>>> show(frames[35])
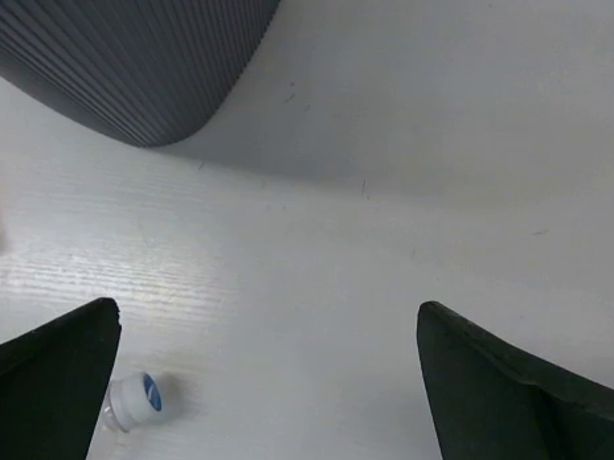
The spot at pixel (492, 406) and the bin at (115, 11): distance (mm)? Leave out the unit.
207
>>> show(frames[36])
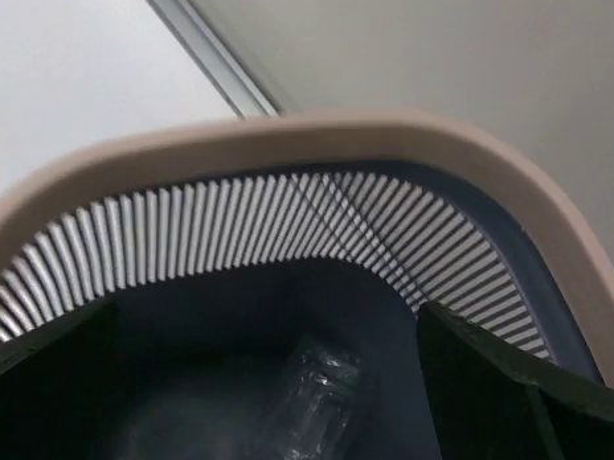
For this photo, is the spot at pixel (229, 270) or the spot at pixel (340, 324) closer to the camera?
spot at pixel (229, 270)
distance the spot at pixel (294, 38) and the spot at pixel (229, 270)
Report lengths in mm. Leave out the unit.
336
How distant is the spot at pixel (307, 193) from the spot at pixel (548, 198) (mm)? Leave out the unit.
104
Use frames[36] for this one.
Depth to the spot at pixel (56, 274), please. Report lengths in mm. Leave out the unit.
205
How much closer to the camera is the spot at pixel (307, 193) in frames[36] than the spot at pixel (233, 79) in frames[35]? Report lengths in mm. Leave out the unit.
123
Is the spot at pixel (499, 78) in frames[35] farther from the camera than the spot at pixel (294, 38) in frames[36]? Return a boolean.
false
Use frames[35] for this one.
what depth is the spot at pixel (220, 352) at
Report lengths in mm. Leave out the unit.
347
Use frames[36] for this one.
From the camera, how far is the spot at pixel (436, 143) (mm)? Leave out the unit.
222
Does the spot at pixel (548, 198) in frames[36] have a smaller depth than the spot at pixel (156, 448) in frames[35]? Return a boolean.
true
